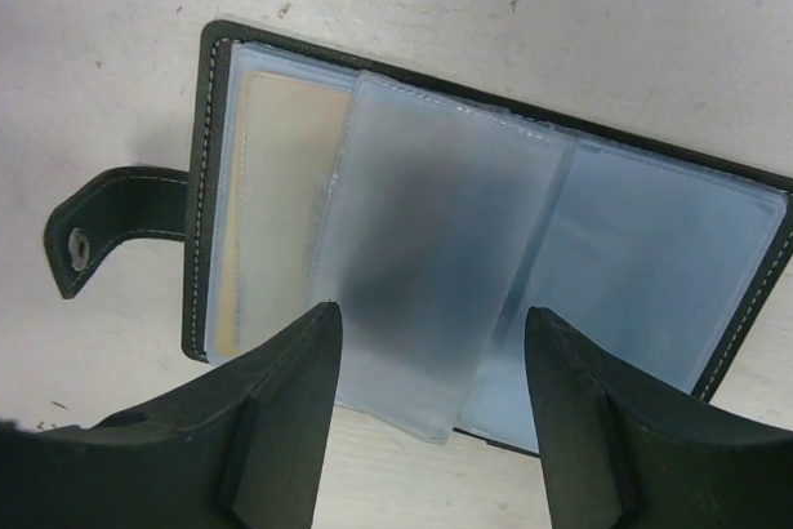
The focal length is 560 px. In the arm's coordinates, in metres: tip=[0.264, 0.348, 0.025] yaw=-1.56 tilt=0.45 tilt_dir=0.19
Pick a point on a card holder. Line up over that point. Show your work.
Card holder: at (402, 195)
Going straight down, the gripper lands at: (432, 302)
Gap right in the image: about -0.008 m
Gap up in the image: about 0.030 m
Image right, in the arm's axes = (cos(yaw), sin(yaw)) = (cos(-1.56), sin(-1.56)) = (0.011, -1.000)
Image up, in the arm's axes = (-sin(yaw), cos(yaw)) = (1.000, 0.011)
Move = gap right * image right + gap up * image up = -0.008 * (0.011, -1.000) + 0.030 * (1.000, 0.011) = (0.030, 0.008) m
Target = tip + move = (0.264, 0.348) + (0.030, 0.008) = (0.294, 0.356) m
Length of the move = sqrt(0.030^2 + 0.008^2) = 0.031 m
Lined up already (within 0.02 m)? 0.031 >= 0.02, so no
